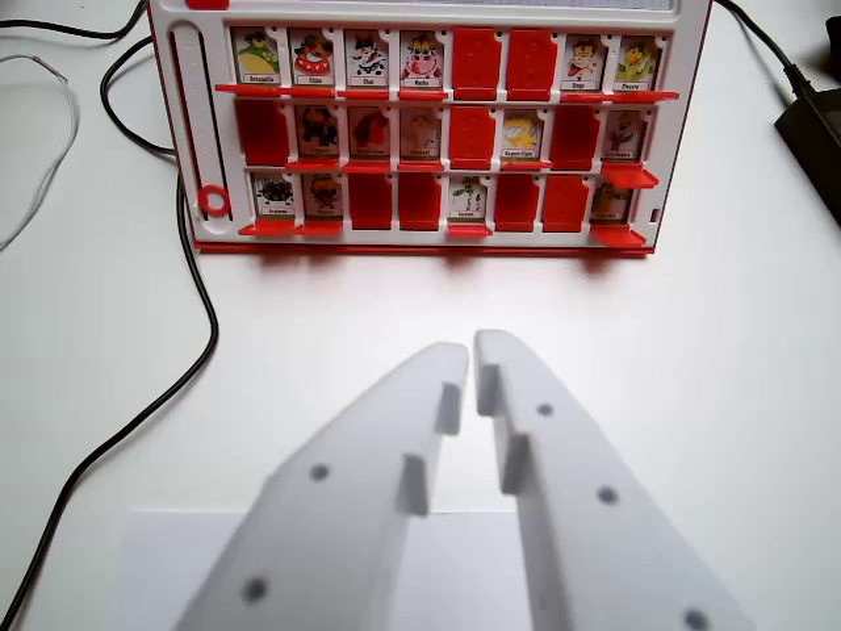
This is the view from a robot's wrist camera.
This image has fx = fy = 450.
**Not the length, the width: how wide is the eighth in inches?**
approximately 0.9 inches

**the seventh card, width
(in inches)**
approximately 0.9 inches

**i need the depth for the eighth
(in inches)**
approximately 10.4 inches

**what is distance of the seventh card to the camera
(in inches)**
approximately 10.3 inches

